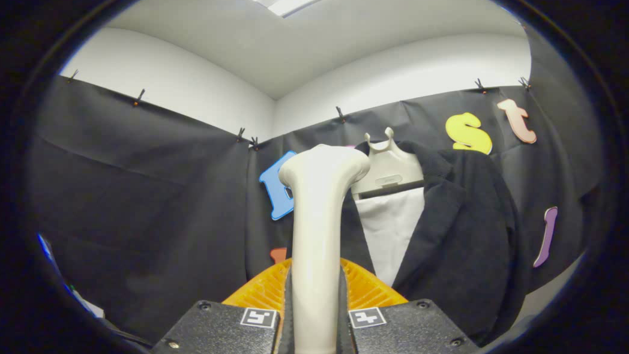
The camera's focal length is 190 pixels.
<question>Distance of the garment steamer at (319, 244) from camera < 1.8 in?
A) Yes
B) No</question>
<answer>B</answer>
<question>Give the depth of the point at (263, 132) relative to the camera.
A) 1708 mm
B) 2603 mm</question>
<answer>A</answer>
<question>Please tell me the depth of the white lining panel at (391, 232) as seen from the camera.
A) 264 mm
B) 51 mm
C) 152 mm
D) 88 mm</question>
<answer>A</answer>
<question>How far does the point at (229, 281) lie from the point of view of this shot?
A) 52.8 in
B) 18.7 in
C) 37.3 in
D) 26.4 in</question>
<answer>D</answer>
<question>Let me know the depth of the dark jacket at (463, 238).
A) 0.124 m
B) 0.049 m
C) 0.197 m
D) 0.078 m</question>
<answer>C</answer>
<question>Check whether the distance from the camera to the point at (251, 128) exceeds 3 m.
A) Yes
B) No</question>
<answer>B</answer>
